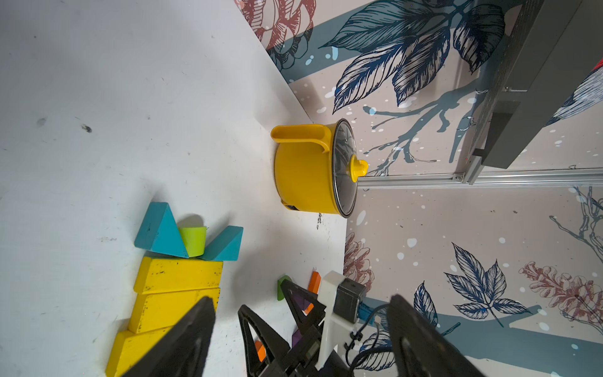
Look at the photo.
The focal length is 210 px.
The approach-axis offset between the TCP and the yellow rectangular block at column 133, row 344 is 4.2 centimetres.
In the tool frame, the up-or-down offset from the tool line to the yellow rectangular block at column 133, row 344 is 11.0 centimetres down.
The lateral offset of the yellow pot at column 319, row 169 from the gripper fingertips is 3.1 centimetres to the right.
The left/right gap between the gripper fingers and the yellow rectangular block at column 133, row 344 measures 14.5 centimetres to the left.
The approach depth from the fingertips to the yellow pot at column 319, row 169 is about 25.5 centimetres.
